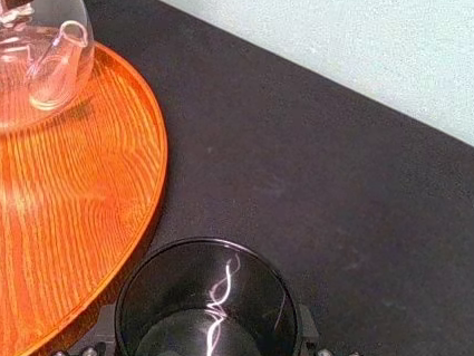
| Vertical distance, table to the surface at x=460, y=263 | 0.0cm |
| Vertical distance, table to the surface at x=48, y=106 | 3.0cm |
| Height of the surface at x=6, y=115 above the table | 2.7cm |
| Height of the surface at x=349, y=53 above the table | 2.2cm |
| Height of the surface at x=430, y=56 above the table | 4.3cm |
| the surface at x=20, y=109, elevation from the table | 3.0cm |
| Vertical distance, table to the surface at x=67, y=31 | 8.5cm |
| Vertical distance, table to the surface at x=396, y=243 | 0.0cm |
